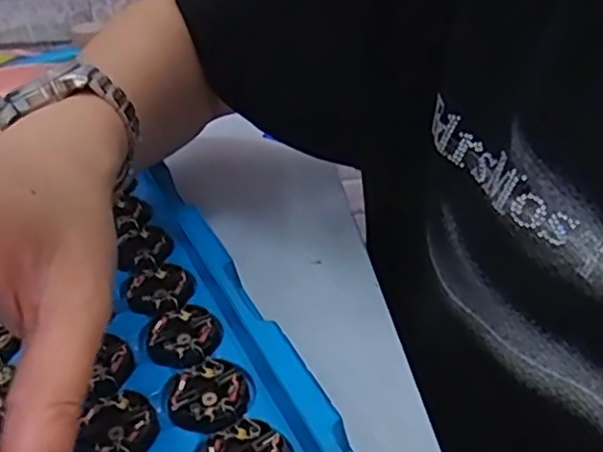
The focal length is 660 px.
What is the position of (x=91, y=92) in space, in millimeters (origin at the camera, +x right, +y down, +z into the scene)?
(-82, -52, 259)

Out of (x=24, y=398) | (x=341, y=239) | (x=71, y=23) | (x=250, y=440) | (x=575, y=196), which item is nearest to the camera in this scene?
(x=24, y=398)

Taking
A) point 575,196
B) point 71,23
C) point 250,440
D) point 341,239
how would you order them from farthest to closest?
point 71,23 → point 341,239 → point 250,440 → point 575,196

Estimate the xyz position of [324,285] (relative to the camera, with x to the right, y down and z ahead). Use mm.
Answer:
(12, 31, 350)

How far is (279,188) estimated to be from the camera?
426mm

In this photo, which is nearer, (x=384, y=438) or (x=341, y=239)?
(x=384, y=438)

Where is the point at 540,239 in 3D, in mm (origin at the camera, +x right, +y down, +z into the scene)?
(84, 5, 234)

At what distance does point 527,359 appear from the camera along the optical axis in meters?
0.25

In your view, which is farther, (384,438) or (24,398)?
(384,438)

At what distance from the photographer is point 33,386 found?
168 millimetres

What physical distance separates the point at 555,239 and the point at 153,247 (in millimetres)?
205

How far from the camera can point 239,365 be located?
27.9 centimetres

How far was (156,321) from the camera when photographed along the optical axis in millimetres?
300

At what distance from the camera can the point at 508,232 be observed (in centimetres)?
24.0

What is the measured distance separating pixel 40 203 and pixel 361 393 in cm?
16.2

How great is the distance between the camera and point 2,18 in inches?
25.63

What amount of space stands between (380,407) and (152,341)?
0.10m

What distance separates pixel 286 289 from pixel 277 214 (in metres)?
0.07

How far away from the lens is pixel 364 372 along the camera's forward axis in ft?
0.98

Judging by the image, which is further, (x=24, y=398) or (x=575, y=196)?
(x=575, y=196)

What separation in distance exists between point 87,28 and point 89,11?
21mm

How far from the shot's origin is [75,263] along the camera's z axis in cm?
18.3

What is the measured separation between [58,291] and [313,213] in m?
0.24
